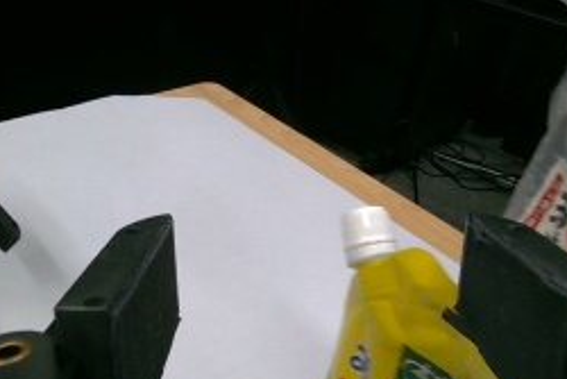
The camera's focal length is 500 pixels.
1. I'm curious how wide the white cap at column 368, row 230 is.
It's about 1.9 cm across.
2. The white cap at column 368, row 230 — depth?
It's about 19.4 cm away.
